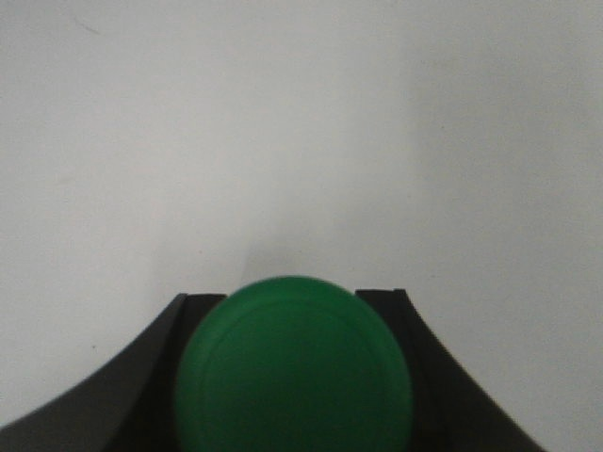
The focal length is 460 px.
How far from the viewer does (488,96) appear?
18.9 centimetres

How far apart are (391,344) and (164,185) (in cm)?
11.8

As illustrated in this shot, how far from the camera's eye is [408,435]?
72 mm

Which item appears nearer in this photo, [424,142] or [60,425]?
[60,425]

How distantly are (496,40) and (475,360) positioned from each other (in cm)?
12.5

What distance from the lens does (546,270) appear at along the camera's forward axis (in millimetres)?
170

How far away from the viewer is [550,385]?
16.1 centimetres

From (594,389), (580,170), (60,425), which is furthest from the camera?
(580,170)

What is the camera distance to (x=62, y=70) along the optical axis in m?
0.187

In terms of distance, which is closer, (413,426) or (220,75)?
(413,426)

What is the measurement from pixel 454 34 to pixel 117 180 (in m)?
0.145

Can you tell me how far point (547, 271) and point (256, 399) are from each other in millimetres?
136

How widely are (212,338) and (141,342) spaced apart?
2.0 centimetres

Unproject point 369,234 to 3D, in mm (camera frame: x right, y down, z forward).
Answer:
(29, 11, 172)

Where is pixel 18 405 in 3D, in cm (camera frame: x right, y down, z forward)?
(-9.4, 6.9, 16.3)

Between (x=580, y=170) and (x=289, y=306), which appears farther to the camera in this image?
(x=580, y=170)

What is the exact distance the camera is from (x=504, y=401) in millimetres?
160

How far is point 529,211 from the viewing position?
17.5 centimetres

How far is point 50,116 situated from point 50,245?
0.050m

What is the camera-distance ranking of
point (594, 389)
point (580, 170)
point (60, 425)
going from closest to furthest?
point (60, 425) → point (594, 389) → point (580, 170)

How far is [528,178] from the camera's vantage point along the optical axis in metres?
0.179

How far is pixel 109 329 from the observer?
167 millimetres

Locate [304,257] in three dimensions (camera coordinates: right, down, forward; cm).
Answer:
(0.6, 1.9, 16.9)
